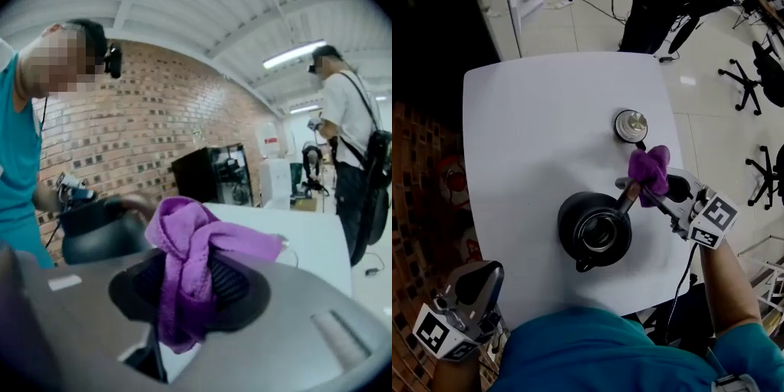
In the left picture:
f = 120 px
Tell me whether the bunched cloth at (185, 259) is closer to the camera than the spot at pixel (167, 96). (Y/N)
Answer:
Y
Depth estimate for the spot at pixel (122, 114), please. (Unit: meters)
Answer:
I'd estimate 0.601 metres.
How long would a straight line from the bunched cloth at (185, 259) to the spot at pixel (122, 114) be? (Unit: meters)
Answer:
It's about 0.937 metres.
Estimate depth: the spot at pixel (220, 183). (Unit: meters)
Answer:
0.596 metres.
